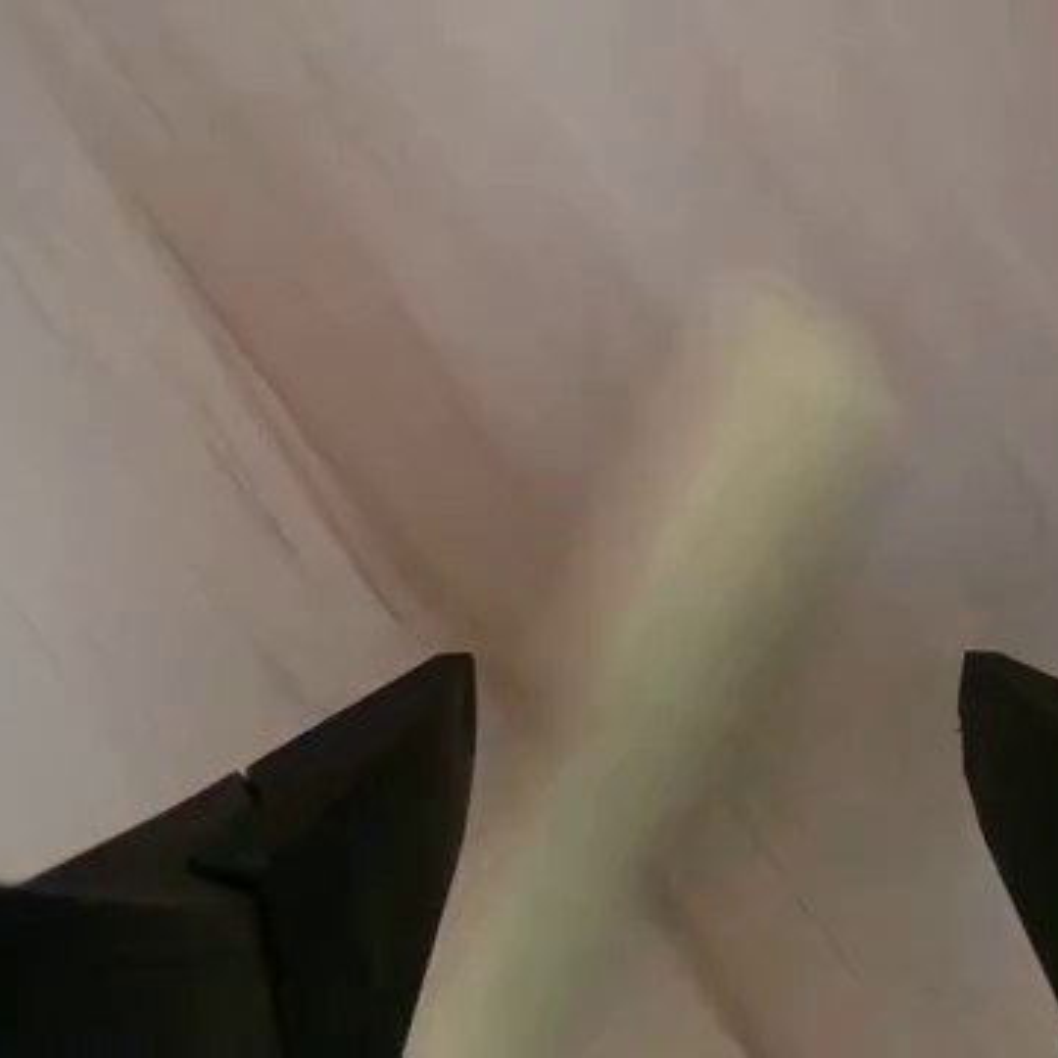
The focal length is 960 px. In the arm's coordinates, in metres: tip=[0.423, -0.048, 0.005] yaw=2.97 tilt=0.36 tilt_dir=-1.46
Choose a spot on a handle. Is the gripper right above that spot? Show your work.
Handle: pixel (683, 648)
Where the gripper would land: (725, 688)
Offset right in the image ≈ -0.005 m
Offset up in the image ≈ 0.005 m
Image right, in the arm's axes = (cos(yaw), sin(yaw)) = (cos(2.97), sin(2.97)) = (-0.985, 0.171)
Image up, in the arm's axes = (-sin(yaw), cos(yaw)) = (-0.171, -0.985)
Move = offset right × image right + offset up × image up = -0.005 × (-0.985, 0.171) + 0.005 × (-0.171, -0.985) = (0.004, -0.006) m
Goal = tip + move = (0.423, -0.048) + (0.004, -0.006) = (0.427, -0.054) m
Distance to move = √(0.004² + (-0.006)²) = 0.007 m
Lined up (within 0.02 m)? 0.007 < 0.02, so yes
